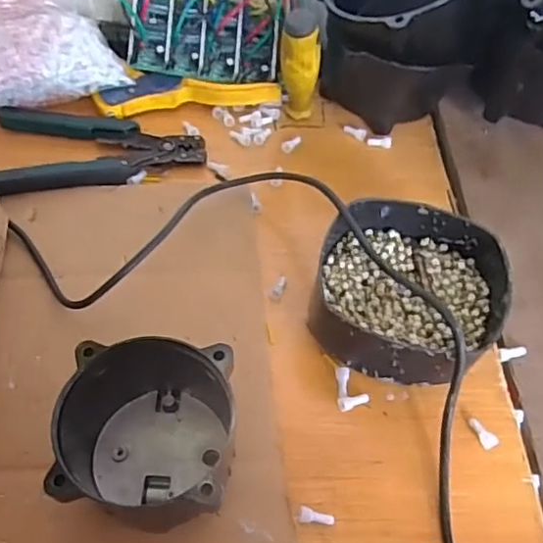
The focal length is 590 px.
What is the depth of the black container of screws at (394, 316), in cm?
40.2
